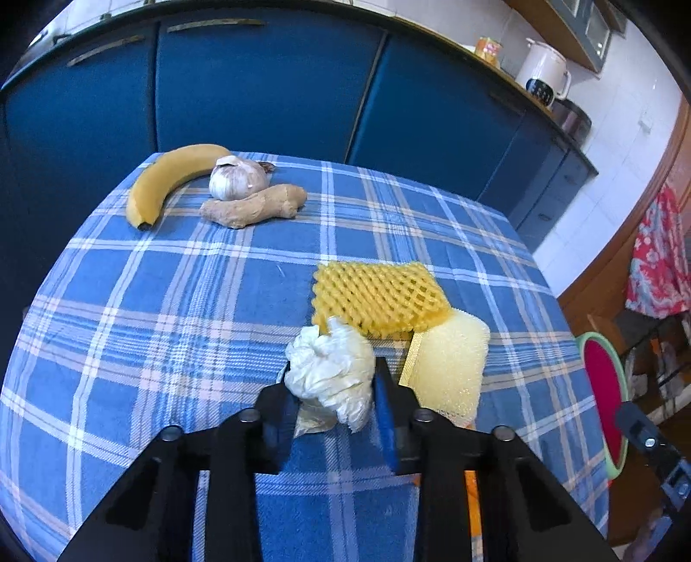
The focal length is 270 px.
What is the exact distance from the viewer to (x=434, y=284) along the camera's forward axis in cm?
16.8

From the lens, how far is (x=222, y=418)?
4.60 inches

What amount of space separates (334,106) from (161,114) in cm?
30.9

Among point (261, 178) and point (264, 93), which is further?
point (264, 93)

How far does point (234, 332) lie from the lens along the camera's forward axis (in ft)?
0.487

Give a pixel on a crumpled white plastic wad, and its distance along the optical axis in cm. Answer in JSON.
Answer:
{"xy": [328, 372], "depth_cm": 9.7}

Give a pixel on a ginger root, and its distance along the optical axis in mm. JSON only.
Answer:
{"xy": [255, 208], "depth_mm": 198}

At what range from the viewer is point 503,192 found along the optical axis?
0.726 meters

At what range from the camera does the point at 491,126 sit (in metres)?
0.497

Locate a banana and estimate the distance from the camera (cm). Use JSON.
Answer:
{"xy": [173, 177], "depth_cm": 20.3}

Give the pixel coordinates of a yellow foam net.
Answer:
(375, 298)

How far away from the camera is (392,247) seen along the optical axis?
230 mm

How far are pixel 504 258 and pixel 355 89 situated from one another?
384 mm

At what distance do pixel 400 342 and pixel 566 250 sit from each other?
144.1 cm

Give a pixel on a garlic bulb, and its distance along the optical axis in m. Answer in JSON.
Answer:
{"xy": [236, 177], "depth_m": 0.202}

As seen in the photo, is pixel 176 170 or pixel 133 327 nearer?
pixel 133 327

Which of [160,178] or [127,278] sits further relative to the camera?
[160,178]

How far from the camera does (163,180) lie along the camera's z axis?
0.190 m

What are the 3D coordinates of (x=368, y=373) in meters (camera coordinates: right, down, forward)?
(0.012, 0.032, 0.106)

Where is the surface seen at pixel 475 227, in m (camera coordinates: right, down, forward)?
(0.174, -0.086, 0.303)

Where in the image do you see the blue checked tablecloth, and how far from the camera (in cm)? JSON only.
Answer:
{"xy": [173, 303], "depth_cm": 14.9}

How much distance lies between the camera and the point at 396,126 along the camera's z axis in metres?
0.464

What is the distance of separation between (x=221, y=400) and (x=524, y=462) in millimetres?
135
